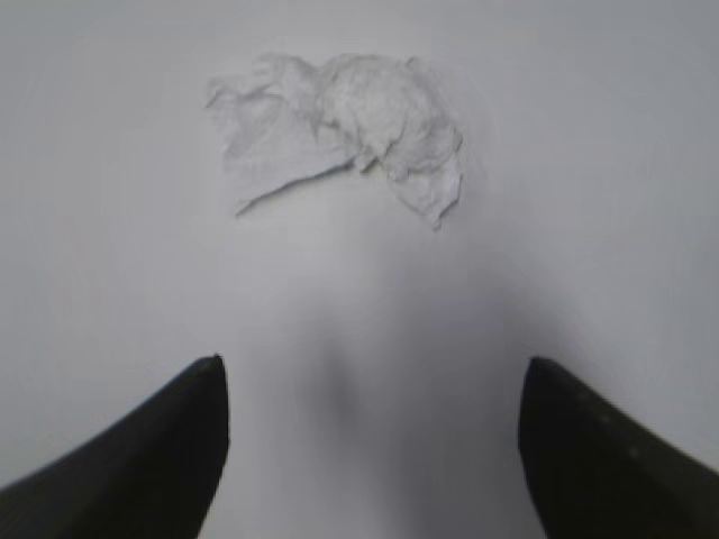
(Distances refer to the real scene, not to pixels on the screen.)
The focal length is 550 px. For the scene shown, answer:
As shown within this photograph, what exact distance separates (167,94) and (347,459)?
0.17 metres

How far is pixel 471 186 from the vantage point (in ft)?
0.76

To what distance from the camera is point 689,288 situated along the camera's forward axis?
226mm

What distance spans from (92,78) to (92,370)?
0.12 m

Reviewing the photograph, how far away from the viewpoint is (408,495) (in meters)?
0.23

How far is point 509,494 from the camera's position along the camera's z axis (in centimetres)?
22.6

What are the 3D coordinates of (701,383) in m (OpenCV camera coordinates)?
(0.138, 0.053, 0.225)

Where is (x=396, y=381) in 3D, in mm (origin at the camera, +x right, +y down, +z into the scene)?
(15, 54, 230)

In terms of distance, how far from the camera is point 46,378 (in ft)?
0.77

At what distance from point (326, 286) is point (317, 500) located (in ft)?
0.29

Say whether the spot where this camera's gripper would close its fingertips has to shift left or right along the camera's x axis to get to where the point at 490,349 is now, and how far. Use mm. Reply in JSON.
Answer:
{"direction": "right", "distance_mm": 51}

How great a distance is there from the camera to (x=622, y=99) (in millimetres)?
229

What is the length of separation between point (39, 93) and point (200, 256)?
99 millimetres

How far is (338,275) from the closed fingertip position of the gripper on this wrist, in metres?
0.12

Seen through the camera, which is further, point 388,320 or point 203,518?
point 388,320

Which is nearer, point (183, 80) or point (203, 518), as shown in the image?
point (203, 518)

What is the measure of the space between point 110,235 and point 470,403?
0.547ft

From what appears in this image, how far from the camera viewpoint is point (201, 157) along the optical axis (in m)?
0.24

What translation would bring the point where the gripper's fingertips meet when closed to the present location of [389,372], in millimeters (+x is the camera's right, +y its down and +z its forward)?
(10, 15, 110)

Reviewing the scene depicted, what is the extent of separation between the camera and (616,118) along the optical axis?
0.752 ft

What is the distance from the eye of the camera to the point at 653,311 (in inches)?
8.91

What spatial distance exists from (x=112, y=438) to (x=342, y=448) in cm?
15.7

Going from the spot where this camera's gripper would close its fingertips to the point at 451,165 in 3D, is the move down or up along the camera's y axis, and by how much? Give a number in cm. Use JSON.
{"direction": "up", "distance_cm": 7.1}

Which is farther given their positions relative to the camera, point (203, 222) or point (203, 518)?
point (203, 222)

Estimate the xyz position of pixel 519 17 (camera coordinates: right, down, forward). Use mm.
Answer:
(67, -97, 232)
